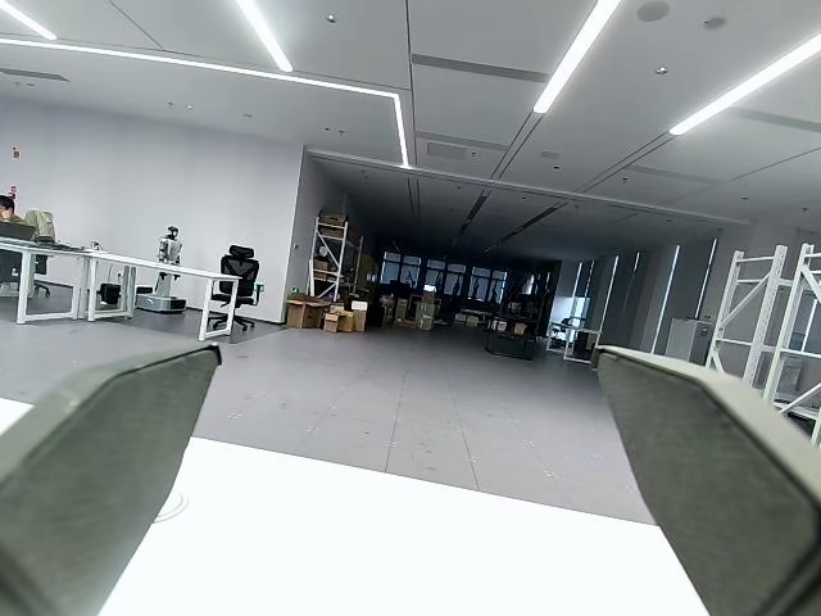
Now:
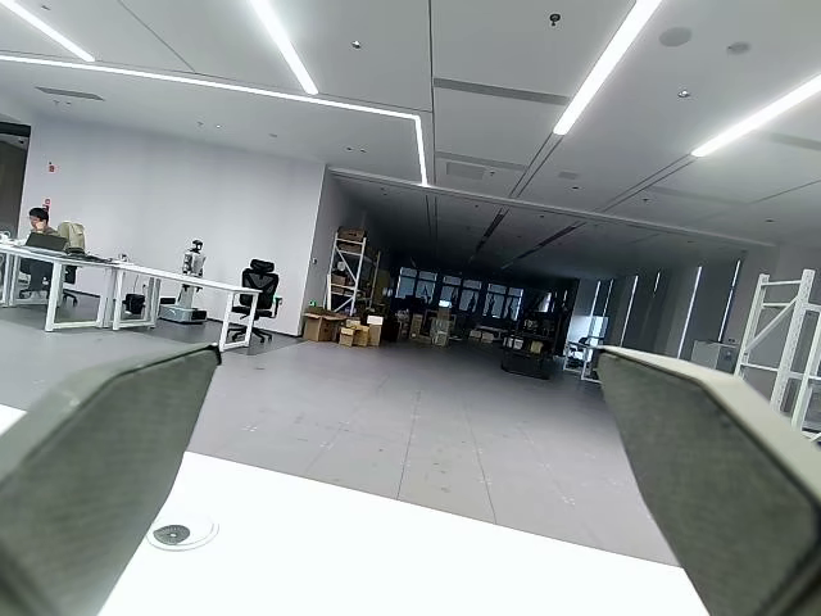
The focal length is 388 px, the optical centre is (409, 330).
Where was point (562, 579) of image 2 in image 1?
[535, 536]
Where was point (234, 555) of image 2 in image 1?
[208, 524]
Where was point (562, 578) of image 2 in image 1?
[535, 534]
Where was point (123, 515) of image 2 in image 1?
on the gripper
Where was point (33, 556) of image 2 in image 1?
on the gripper
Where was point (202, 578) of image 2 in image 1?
[174, 546]
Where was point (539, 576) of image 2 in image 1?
[513, 534]
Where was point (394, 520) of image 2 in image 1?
[372, 487]
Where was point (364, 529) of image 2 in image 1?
[342, 496]
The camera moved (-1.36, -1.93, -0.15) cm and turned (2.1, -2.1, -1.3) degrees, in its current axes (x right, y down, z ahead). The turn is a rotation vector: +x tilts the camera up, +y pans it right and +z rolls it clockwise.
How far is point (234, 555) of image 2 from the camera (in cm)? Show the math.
Same point in image 1: (208, 524)
Lens distortion: small
Corrected for the turn = (208, 524) rotated by (-2.1, 2.1, 1.3) degrees = (218, 534)
Parallax in y = 534 − 555 = -21 px
Pixels from centre = 534 − 330 = 204 px
Depth = (focal length × move down − pixels from centre × move ahead) / parallax = (388 × (-1.93) − 204 × (-0.15)) / (-21) = (-748.84 − (-30.6)) / (-21) = -718.24 / (-21) = 34.2 cm
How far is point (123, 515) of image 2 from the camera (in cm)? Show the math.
Same point in image 1: it moves with the camera, so can't triangulate
Depth by eye ≈ 6.3 cm
